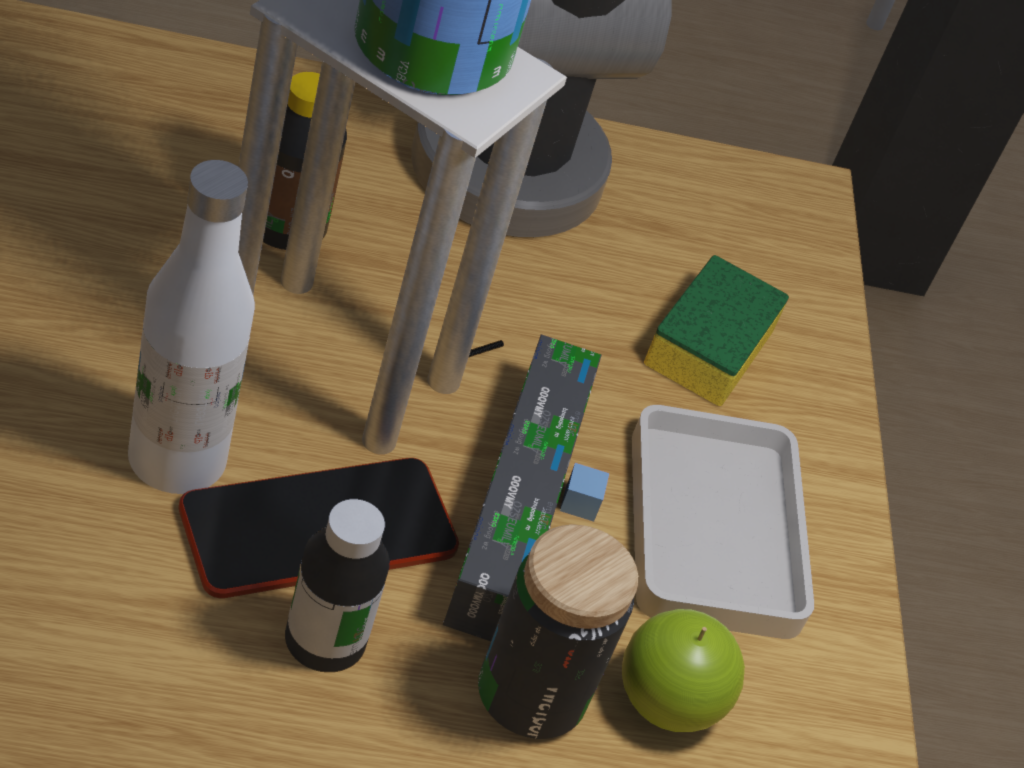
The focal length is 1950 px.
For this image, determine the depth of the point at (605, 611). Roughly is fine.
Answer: about 1024 millimeters
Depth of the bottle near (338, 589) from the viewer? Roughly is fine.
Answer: about 1053 millimeters
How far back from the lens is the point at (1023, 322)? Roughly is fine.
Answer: about 2725 millimeters
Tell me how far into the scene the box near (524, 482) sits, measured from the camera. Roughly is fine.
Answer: about 1174 millimeters
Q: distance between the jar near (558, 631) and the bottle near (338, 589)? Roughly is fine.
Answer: about 122 millimeters
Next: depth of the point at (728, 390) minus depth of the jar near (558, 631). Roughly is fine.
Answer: about 275 millimeters
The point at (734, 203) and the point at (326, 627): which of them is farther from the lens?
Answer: the point at (734, 203)
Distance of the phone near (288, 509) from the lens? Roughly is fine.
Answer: about 1171 millimeters
